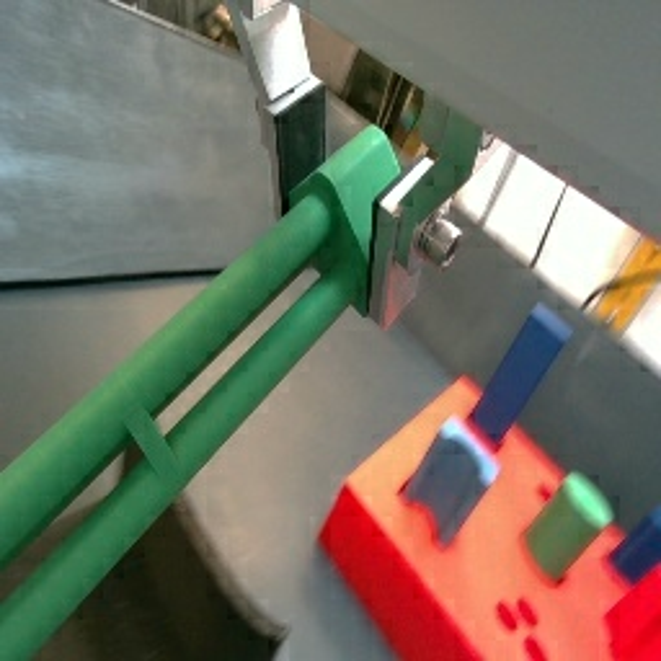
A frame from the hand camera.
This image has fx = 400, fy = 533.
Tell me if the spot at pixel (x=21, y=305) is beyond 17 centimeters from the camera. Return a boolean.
true
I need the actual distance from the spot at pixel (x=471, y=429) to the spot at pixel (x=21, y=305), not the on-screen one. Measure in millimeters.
386 millimeters
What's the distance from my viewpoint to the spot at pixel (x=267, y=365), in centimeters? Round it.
11 centimeters
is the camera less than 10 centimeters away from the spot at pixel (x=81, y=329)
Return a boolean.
false
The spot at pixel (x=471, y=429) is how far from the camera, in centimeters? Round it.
38 centimeters
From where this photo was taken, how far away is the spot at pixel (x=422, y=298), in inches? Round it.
22 inches
